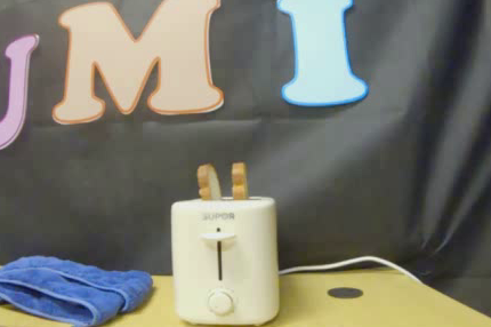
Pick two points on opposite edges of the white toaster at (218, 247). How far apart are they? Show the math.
True size: about 13.1 cm
Edge pixels: (171, 247), (276, 247)
Size in pixels = 276 - 171 = 105 px
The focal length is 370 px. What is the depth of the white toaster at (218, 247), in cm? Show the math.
Distance = focal length * true size / size in pixels = 370 * 13.1 / 105 = 46.2 cm
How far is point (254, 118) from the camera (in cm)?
75.6
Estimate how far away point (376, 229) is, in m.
0.72
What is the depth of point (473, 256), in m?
0.70
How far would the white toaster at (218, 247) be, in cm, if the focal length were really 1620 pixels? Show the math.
Distance = focal length * true size / size in pixels = 1620 * 13.1 / 105 = 202.1 cm
